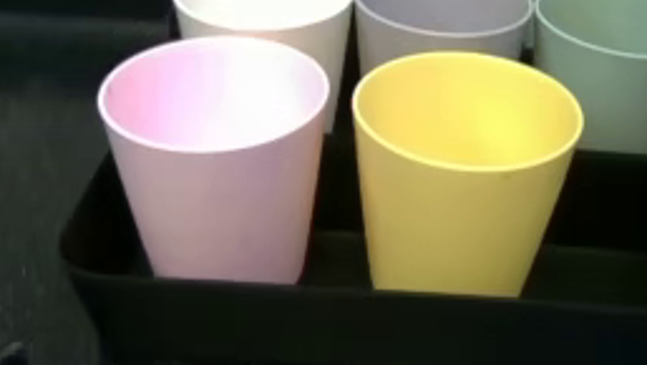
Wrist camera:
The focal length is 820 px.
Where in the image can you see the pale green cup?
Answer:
[630, 61]
